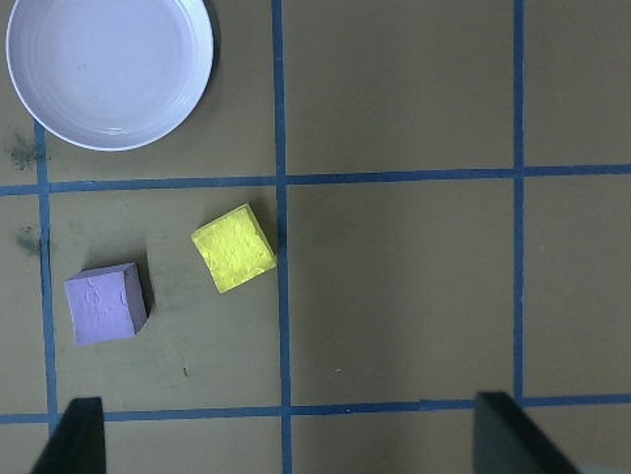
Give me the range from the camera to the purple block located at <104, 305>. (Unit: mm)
559 millimetres, roughly.
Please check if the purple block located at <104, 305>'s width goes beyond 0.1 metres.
no
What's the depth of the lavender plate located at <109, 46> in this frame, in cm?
Roughly 60.4 centimetres.
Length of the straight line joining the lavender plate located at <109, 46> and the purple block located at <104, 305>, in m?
0.254 metres
